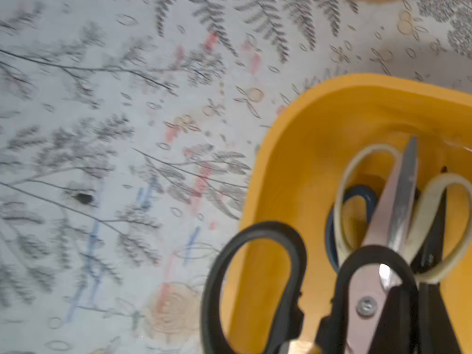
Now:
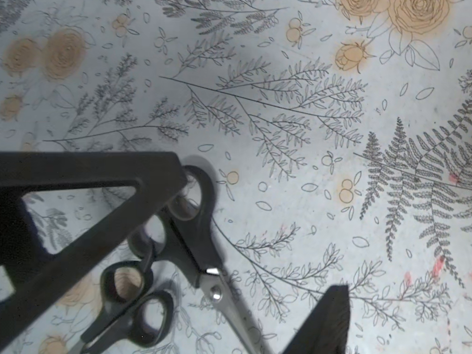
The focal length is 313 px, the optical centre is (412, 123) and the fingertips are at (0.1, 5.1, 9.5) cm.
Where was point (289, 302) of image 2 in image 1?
[36, 80]
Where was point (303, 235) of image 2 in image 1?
[52, 14]
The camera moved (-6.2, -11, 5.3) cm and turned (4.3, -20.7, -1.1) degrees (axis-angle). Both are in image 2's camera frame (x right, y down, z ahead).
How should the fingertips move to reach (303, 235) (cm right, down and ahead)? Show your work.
In image 1: (52, 14)
Lens distortion: small, but non-square pixels can throw off triangulation
Depth ≈ 19.2 cm
Right of the camera ≈ -6.7 cm
Down from the camera ≈ 6.4 cm
From the fingertips = (right, down, depth) - fingertips = (-6.7, 6.4, 19.2) - (0.1, 5.1, 9.5) = (-6.8, 1.3, 9.7) cm
Would the fingertips close on that exact spot? no
